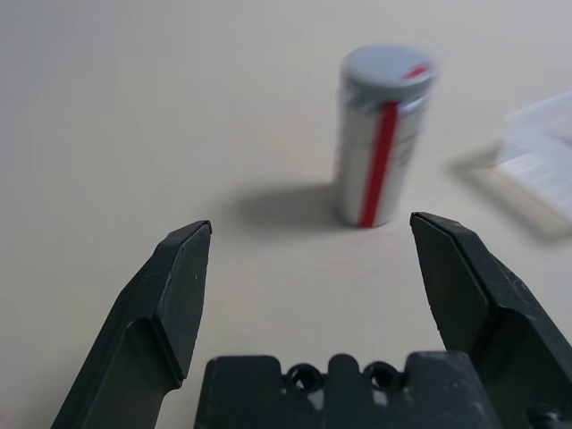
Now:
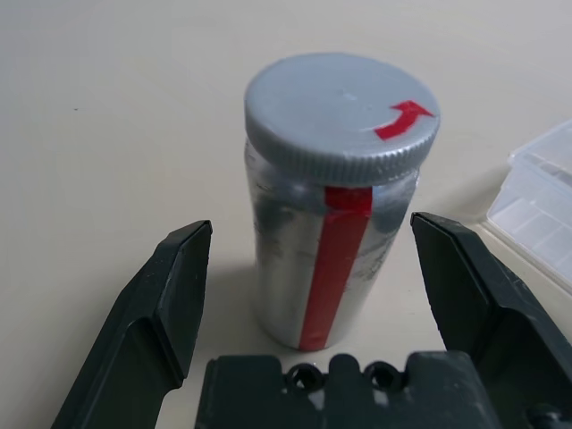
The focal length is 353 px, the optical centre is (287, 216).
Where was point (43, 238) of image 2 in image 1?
[203, 173]
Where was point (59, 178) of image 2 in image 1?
[206, 140]
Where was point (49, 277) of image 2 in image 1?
[210, 194]
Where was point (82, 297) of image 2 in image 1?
[231, 205]
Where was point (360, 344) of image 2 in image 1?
[407, 242]
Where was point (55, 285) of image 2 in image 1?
[214, 198]
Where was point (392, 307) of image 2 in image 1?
hidden
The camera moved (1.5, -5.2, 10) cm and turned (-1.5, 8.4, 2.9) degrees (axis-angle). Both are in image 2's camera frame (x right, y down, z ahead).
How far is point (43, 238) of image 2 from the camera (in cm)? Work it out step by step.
Match in image 1: (203, 173)
Lens distortion: small
With the camera's turn undone = (203, 173) rotated by (1.5, -8.4, -2.9) degrees = (143, 167)
Parallax in x = 143 − 43 = 100 px
Pixels from centre = 143 − 287 = -144 px
Depth = (focal length × move right − pixels from centre × move ahead) / parallax = (353 × 1.5 − (-144) × 10) / 100 = (529.5 − (-1440)) / 100 = 1969.5 / 100 = 19.7 cm
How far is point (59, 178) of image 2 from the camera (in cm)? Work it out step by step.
Match in image 1: (206, 140)
Lens distortion: small
With the camera's turn undone = (206, 140) rotated by (1.5, -8.4, -2.9) degrees = (144, 132)
Parallax in x = 144 − 59 = 85 px
Pixels from centre = 144 − 287 = -143 px
Depth = (focal length × move right − pixels from centre × move ahead) / parallax = (353 × 1.5 − (-143) × 10) / 85 = (529.5 − (-1430)) / 85 = 1959.5 / 85 = 23.1 cm
